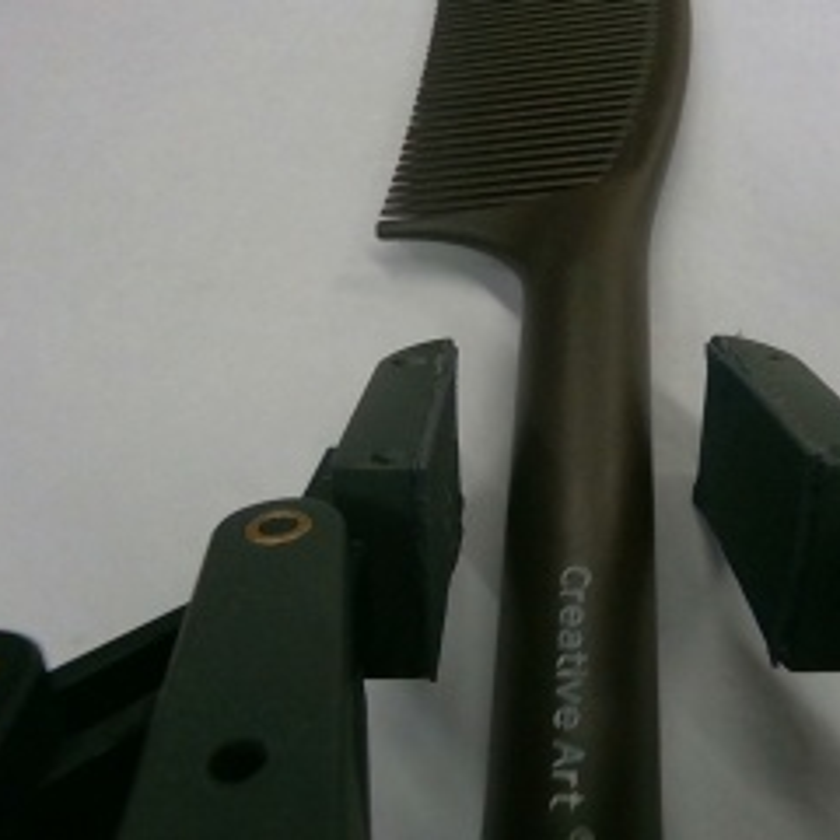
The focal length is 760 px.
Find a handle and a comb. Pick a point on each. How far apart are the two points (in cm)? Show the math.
Handle: at (572, 761), depth ≈ 6.8 cm
Comb: at (526, 183), depth ≈ 11.7 cm
Gap in the image plane ≈ 6.7 cm
Depth gap = 11.7 - 6.8 = 4.9 cm
Total distance = √(gap in the image plane² + depth gap²) = √(6.7² + 4.9²) = 8.3 cm
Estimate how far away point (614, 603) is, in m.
0.077
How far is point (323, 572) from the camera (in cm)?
6.2
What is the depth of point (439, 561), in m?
0.080
